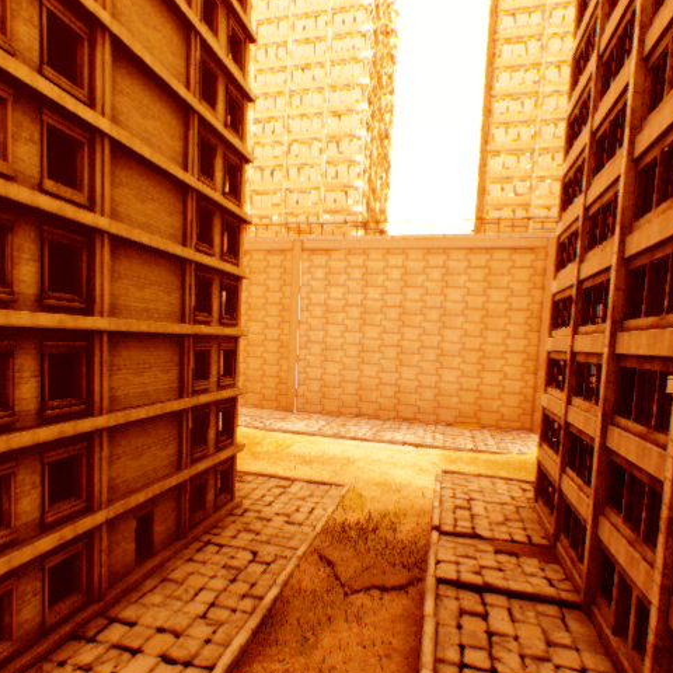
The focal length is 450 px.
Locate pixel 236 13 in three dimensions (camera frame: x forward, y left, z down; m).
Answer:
(22.21, 4.72, -14.87)

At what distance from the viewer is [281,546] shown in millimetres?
19240

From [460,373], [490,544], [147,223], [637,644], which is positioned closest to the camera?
[637,644]

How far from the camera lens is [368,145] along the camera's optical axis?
2354 inches

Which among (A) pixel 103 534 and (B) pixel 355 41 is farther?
(B) pixel 355 41

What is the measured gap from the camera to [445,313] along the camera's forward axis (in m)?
45.4

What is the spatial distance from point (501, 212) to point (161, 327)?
46574 mm

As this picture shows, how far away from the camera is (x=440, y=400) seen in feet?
148

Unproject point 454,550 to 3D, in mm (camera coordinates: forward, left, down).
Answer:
(18743, -5088, 9291)

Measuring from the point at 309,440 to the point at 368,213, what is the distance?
36.5 metres

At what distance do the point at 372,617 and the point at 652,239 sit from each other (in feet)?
46.6

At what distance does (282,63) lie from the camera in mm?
59896

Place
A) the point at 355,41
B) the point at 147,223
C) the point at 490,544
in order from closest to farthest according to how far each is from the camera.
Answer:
the point at 147,223
the point at 490,544
the point at 355,41

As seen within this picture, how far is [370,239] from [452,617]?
3833 centimetres

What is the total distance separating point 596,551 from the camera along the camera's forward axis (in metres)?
14.7

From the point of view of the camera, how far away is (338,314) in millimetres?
47950

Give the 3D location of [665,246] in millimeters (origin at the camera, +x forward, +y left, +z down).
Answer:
(12241, -8560, -2281)

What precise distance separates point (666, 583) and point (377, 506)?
1659cm

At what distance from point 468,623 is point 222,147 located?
2191cm

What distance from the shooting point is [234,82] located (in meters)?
22.4

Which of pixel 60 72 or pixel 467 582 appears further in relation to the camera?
pixel 467 582

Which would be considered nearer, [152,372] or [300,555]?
[152,372]

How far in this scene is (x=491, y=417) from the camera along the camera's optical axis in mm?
44065
